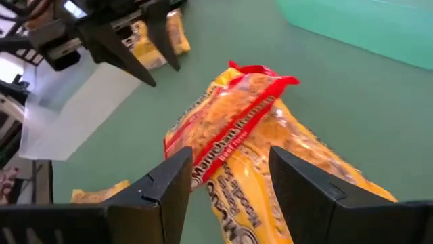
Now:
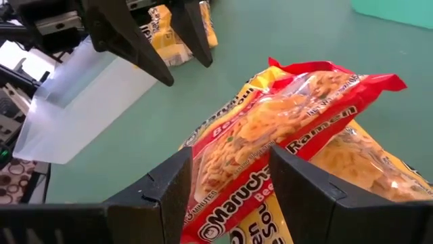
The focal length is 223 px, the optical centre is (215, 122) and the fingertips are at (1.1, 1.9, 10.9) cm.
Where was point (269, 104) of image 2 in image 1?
[224, 98]
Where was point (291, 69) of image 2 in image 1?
[243, 70]
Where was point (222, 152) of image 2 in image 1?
[196, 131]
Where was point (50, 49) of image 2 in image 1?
[60, 69]
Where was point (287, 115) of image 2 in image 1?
[235, 104]
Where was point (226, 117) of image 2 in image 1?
[198, 108]
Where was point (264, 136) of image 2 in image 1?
[221, 118]
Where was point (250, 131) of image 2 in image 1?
[213, 116]
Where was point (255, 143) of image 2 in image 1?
[215, 123]
